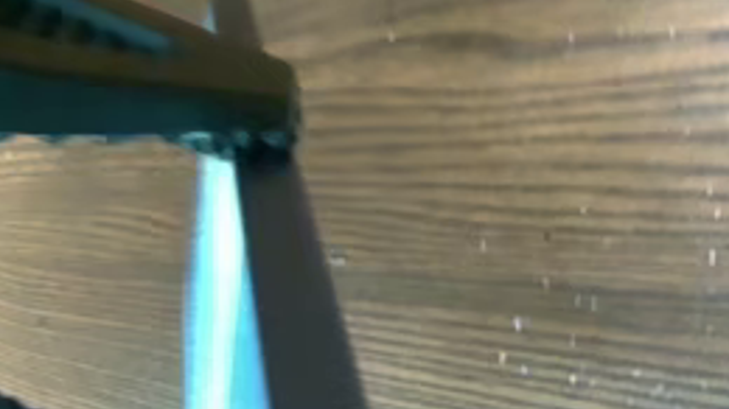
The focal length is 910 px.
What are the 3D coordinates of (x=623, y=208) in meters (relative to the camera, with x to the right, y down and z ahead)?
(0.061, 0.001, 0.229)

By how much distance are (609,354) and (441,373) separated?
0.05m

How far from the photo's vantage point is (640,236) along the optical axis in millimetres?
227

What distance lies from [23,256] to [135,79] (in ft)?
1.15

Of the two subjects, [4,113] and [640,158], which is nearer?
[4,113]

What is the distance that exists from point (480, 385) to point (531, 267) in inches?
1.48

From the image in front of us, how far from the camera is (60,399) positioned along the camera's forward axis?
0.41m

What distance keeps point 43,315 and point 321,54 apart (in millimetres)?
212

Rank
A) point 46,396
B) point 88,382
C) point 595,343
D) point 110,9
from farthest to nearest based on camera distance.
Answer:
point 46,396 > point 88,382 > point 595,343 > point 110,9

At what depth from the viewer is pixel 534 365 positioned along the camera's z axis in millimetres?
248

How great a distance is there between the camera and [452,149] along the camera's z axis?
0.26 metres

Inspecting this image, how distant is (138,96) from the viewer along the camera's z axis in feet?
0.33

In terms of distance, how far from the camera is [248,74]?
112 millimetres

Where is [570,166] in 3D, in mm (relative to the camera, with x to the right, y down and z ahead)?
(50, -9, 237)

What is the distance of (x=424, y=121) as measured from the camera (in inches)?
10.37

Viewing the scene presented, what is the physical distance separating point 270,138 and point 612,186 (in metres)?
0.14

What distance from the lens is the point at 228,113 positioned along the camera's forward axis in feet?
0.35

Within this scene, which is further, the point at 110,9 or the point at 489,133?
the point at 489,133

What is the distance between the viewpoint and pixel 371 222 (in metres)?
0.28

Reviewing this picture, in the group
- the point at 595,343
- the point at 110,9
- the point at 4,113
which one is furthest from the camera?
the point at 595,343

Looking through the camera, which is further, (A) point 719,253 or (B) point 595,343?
(B) point 595,343

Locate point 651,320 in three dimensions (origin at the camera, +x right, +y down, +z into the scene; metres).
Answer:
(0.067, 0.028, 0.226)
